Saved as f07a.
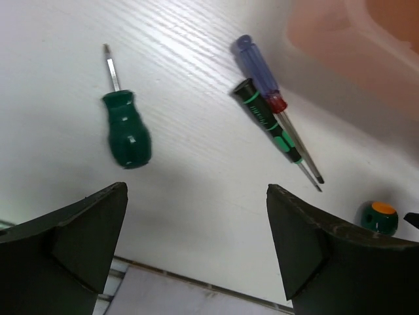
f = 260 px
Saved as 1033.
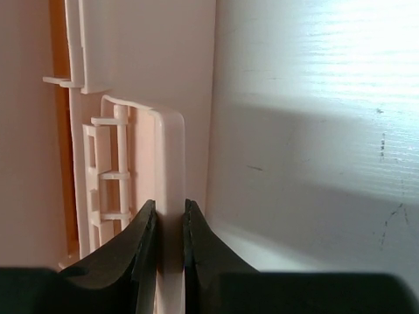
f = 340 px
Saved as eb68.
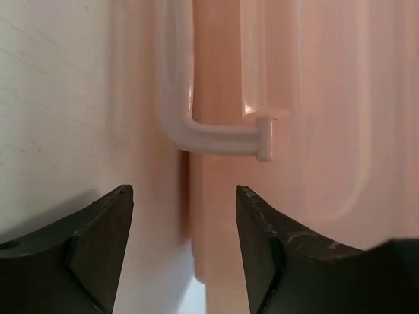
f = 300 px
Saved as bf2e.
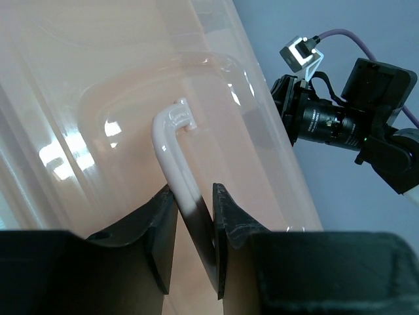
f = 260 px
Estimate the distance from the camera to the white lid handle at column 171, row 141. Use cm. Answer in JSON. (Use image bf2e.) {"answer_cm": 13.4}
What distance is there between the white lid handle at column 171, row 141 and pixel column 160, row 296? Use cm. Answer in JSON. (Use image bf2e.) {"answer_cm": 7.2}
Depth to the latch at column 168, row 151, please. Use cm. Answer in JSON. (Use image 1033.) {"answer_cm": 12.4}
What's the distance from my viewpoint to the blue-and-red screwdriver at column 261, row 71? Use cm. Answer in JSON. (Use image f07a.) {"answer_cm": 22.0}
